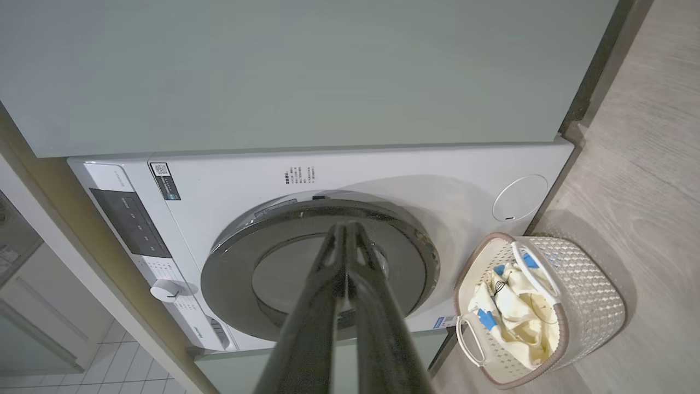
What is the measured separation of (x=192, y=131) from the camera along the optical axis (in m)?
0.343

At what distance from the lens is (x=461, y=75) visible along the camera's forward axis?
13.78 inches

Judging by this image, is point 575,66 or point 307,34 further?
point 575,66

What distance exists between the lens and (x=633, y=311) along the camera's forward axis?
0.383 meters

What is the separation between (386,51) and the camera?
0.321 m

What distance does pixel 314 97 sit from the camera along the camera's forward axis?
340 mm

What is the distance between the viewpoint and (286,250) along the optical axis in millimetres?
477

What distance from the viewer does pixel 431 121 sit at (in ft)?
1.256

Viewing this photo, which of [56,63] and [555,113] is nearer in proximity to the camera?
[56,63]

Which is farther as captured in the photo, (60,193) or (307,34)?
(60,193)

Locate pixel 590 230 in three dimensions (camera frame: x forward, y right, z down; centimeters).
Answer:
(45.3, 42.3, 5.6)

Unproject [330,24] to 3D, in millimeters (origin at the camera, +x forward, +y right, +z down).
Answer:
(297, -20, -195)

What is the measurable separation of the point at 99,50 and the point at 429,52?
1.230 feet

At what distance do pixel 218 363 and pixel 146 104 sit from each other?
728 mm

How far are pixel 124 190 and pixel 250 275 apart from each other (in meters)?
0.241

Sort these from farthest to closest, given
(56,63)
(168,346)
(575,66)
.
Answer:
(168,346), (575,66), (56,63)

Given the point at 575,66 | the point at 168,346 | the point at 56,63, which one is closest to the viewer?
the point at 56,63

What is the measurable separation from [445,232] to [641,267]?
0.950ft

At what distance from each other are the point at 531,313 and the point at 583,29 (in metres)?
0.432

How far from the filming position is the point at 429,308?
2.295ft

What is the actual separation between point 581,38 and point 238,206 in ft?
1.786

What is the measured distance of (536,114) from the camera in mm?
398

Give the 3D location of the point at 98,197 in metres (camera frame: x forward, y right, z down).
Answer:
(0.396, -0.382, -0.001)
